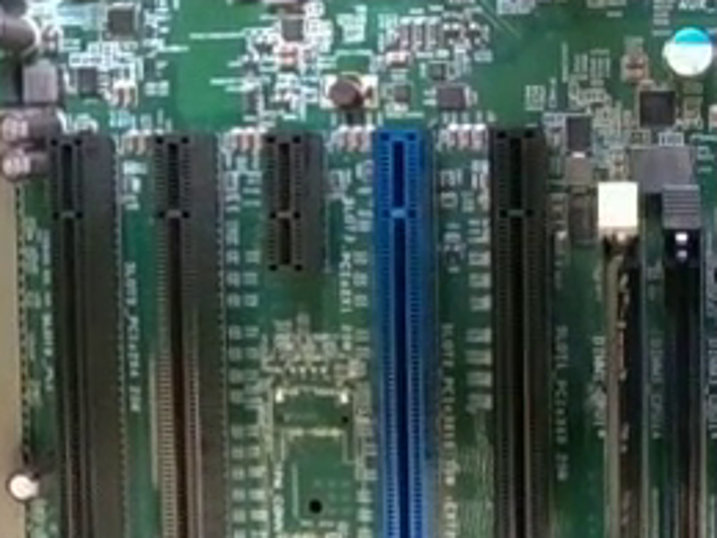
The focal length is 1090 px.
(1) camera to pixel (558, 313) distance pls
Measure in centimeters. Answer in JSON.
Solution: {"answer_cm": 19.3}
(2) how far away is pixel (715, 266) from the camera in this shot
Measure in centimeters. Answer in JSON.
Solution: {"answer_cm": 18.3}
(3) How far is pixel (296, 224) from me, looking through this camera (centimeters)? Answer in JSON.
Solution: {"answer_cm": 19.6}
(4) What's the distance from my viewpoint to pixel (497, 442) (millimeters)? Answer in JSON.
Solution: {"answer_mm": 194}
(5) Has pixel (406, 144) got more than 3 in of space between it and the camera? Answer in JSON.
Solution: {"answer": true}
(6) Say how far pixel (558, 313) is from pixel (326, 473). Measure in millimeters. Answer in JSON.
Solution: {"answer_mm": 53}
